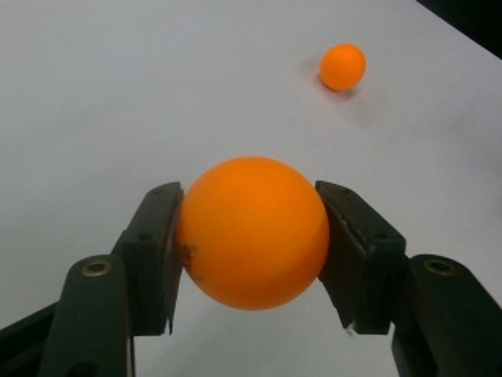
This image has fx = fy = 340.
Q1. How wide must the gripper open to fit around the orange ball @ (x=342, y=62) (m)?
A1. 0.037 meters

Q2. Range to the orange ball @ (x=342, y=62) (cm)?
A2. 29.6 centimeters

